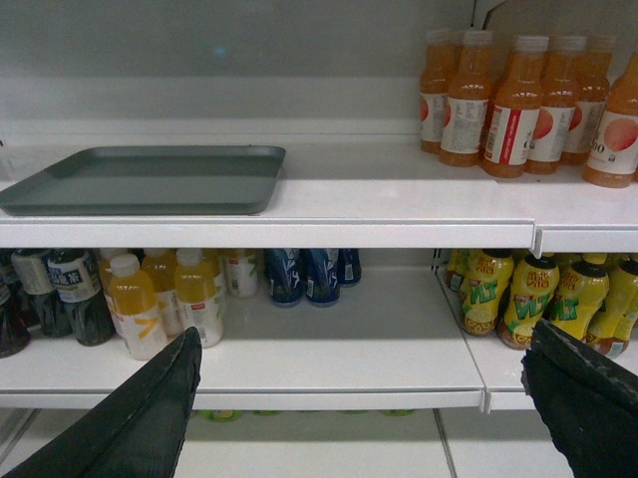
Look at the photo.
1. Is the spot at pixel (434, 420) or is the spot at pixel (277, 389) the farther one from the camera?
spot at pixel (434, 420)
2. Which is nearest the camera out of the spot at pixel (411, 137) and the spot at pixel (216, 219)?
spot at pixel (216, 219)
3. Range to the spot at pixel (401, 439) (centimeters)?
83.6
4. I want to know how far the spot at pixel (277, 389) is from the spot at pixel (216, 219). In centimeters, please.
30.5
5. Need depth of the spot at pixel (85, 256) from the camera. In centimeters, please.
65.4
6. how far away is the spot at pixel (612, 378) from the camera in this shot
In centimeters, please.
7.7
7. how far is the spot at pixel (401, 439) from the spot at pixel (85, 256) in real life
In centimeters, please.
70.5
